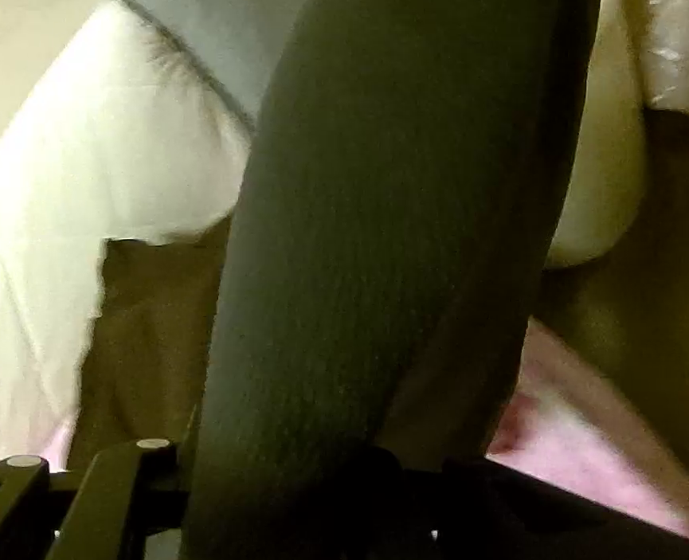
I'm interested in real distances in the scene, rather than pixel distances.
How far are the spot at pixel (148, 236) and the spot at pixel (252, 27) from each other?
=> From the spot at pixel (148, 236) to the spot at pixel (252, 27) it is 30.1 centimetres.
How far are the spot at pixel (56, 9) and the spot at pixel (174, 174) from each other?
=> From the spot at pixel (56, 9) to the spot at pixel (174, 174) it is 29.4 centimetres.
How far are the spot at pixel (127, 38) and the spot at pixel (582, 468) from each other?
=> From the spot at pixel (127, 38) to the spot at pixel (582, 468) it is 68.0 centimetres.
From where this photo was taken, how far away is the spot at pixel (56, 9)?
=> Along the camera's viewing axis, the spot at pixel (56, 9) is 67.5 centimetres out.
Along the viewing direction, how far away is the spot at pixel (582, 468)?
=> The camera is separated from the spot at pixel (582, 468) by 38.9 centimetres.
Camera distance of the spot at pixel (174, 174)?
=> From the viewpoint of this photo, the spot at pixel (174, 174) is 71.8 centimetres away.
